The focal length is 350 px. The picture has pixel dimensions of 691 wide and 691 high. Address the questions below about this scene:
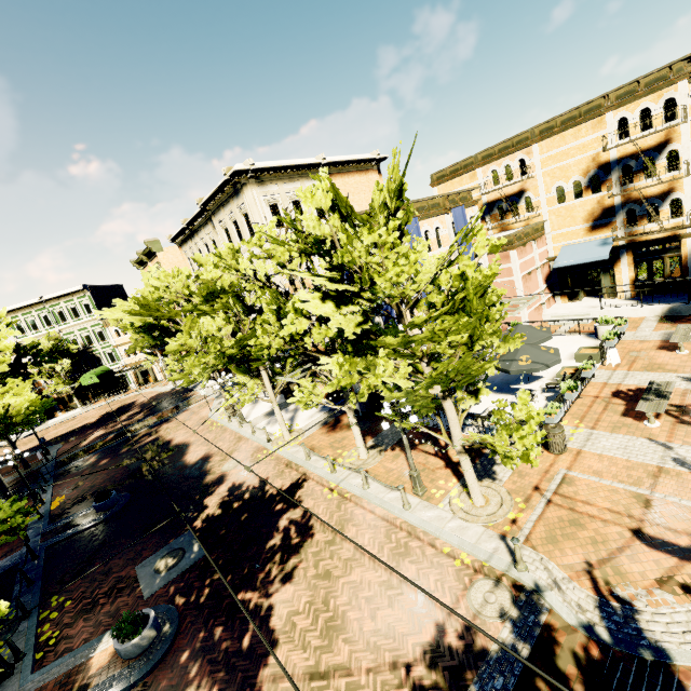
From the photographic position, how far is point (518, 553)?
26.8 feet

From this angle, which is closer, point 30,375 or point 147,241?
point 30,375

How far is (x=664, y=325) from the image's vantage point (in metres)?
18.3

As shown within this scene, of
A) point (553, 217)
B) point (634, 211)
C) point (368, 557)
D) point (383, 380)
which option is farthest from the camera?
point (553, 217)

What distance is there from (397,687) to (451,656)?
1243mm

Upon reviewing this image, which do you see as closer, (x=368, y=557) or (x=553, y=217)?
(x=368, y=557)

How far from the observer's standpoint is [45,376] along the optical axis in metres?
40.4

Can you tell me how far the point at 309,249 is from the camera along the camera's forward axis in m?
8.05

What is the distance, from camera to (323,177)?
676 cm

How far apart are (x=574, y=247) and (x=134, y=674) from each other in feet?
95.1

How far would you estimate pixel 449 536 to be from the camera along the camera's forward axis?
977cm

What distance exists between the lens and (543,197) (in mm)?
23422

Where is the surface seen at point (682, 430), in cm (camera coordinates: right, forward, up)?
(1075, 1101, -270)

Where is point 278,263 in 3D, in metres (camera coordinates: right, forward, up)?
(-2.39, 12.25, 2.89)

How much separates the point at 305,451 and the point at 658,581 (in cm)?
1201

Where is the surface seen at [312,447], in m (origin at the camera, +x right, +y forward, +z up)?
(-1.62, 16.98, -5.02)

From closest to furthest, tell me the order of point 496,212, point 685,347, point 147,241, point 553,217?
point 685,347, point 553,217, point 496,212, point 147,241

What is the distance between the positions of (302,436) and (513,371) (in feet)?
35.1

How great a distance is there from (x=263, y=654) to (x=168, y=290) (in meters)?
13.2

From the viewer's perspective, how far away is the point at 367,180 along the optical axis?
2441cm

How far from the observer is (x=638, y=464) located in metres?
10.2

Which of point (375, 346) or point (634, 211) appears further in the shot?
point (634, 211)

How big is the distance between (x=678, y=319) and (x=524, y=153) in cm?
1383
